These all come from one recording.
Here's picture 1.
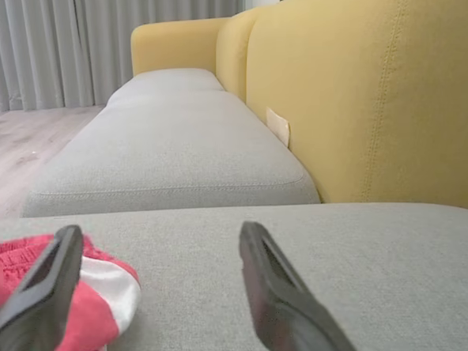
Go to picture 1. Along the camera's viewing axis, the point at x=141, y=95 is 59.0 in out.
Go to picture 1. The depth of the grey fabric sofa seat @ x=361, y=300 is 12.7 in.
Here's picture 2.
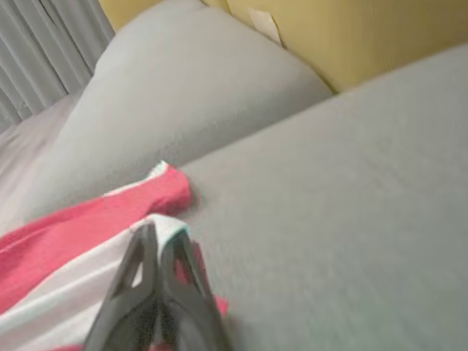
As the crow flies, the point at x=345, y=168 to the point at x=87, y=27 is 147.7 in.
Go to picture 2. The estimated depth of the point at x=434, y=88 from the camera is 14.0 in.
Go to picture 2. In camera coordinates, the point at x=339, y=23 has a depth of 21.7 in.
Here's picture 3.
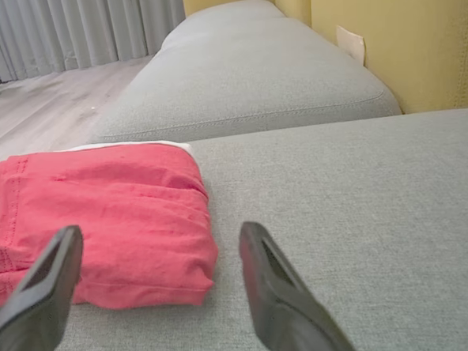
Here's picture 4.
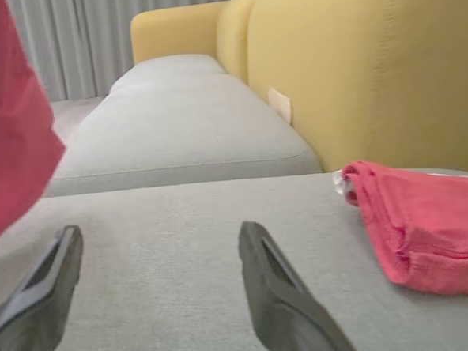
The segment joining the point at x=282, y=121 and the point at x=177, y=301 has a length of 27.5 in.
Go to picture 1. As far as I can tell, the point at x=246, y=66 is 65.9 in from the camera.
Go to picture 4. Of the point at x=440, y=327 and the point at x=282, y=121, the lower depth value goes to the point at x=440, y=327.
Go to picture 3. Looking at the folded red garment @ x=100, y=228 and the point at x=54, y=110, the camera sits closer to the folded red garment @ x=100, y=228.
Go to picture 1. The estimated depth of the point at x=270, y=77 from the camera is 49.0 in.
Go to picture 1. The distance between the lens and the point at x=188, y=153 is 30.8 in.
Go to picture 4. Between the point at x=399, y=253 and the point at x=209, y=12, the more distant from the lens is the point at x=209, y=12.
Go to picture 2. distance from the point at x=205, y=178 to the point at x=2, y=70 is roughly 155.1 in
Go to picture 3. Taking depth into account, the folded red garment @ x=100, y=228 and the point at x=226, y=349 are 4.0 in apart.
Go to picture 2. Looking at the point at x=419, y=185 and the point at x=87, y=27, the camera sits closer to the point at x=419, y=185.
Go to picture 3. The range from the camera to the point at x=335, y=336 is 3.0 in.
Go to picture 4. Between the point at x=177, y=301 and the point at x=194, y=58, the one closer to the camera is the point at x=177, y=301.
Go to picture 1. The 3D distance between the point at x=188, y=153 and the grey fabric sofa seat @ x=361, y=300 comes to 20.4 in.
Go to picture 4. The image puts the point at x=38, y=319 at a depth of 2.8 in.
